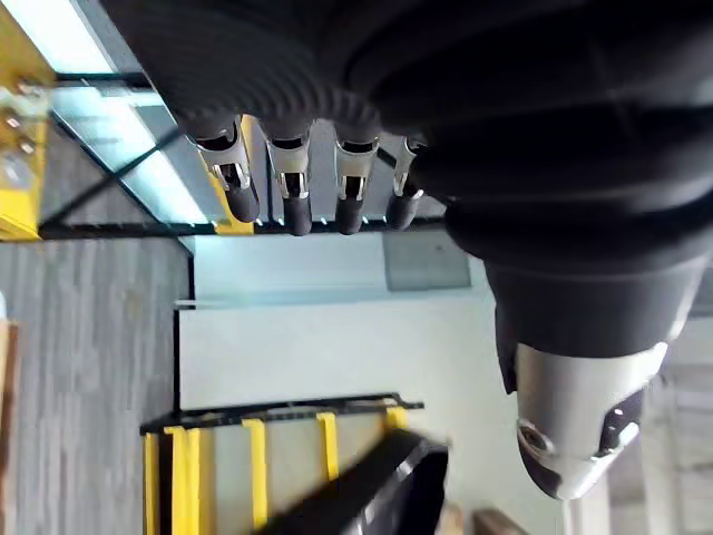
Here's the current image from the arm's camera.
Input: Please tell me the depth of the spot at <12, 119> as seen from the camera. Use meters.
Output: Estimated at 0.746 meters.
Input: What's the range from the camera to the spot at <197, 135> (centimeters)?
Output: Around 10.3 centimeters.
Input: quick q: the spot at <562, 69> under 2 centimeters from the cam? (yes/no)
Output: no
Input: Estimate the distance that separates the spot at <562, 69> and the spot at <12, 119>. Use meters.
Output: It's about 1.126 meters.
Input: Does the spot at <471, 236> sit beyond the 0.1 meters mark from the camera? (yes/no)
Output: no
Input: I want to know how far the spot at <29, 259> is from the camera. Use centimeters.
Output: The spot at <29, 259> sits about 104.8 centimeters away.
